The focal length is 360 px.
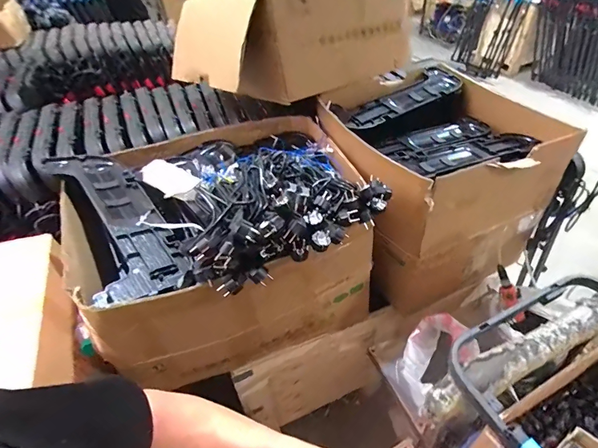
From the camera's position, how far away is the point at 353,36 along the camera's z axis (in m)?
1.15

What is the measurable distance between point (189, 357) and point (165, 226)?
0.32m

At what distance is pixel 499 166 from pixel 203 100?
3.625ft

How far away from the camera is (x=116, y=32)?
2325 mm

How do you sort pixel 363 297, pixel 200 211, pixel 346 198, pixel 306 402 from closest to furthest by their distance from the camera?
pixel 346 198 < pixel 200 211 < pixel 363 297 < pixel 306 402

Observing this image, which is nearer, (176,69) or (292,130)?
(292,130)

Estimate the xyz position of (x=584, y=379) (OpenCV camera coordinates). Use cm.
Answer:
(69.8, 38.2, 81.1)

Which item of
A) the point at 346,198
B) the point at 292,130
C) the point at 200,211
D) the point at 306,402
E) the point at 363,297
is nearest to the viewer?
the point at 346,198

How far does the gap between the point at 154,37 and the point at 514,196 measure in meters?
2.18

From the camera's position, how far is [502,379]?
2.291 feet

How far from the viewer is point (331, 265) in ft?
2.79

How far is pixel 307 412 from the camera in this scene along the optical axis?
1422 millimetres

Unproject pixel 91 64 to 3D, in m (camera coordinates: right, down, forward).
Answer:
(-1.191, -0.930, 2.226)

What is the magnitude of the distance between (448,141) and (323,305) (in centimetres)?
61.1

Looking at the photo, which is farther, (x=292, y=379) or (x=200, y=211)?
(x=292, y=379)

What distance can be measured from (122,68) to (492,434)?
272.3cm

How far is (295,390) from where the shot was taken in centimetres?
129.5

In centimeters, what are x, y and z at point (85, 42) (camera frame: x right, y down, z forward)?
(-115.2, -99.1, 209.3)

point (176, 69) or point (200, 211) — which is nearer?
point (200, 211)

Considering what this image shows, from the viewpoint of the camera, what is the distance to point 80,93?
7.395 feet

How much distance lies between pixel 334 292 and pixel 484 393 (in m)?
0.42

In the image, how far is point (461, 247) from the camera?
96.6 centimetres

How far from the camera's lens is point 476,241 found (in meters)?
0.96
